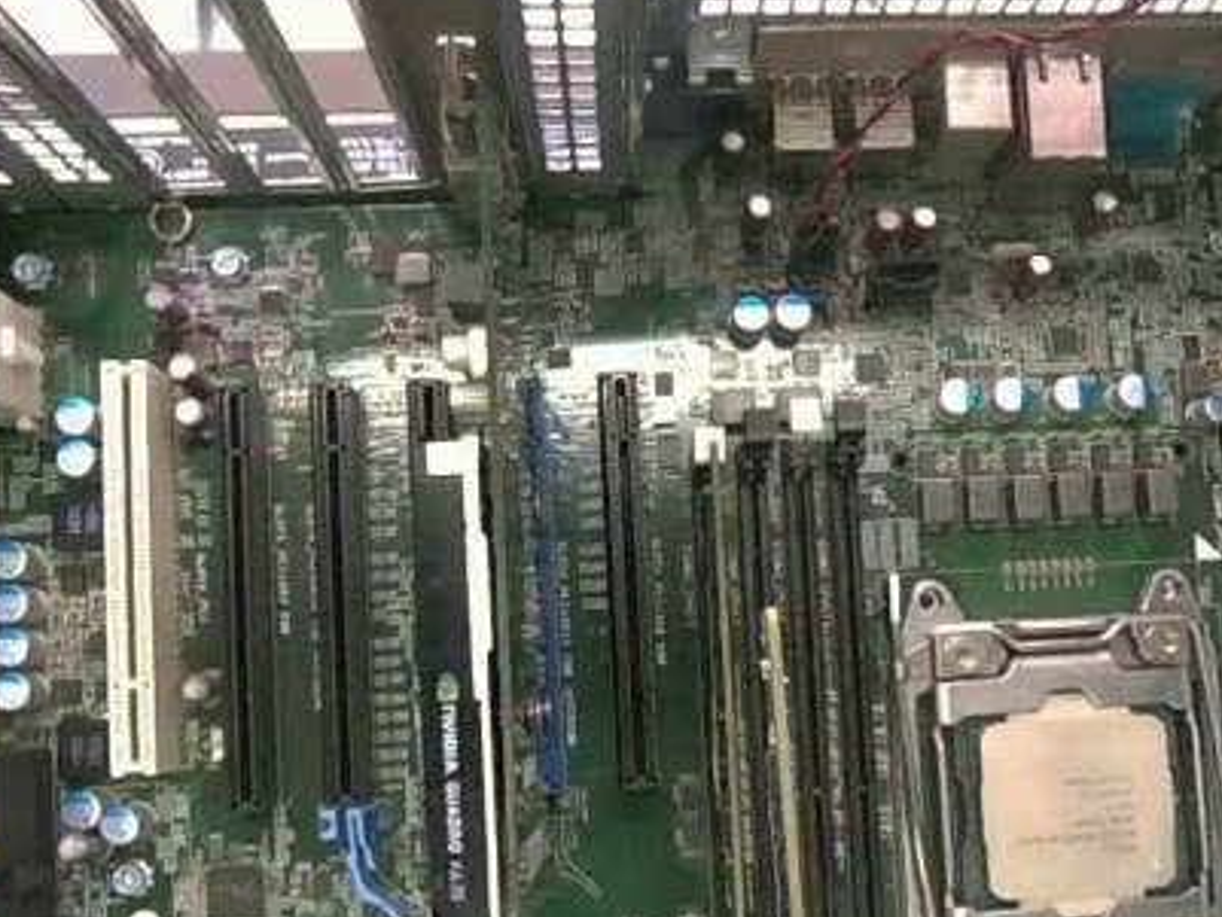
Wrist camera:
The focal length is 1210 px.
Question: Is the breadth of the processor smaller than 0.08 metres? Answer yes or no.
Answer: yes

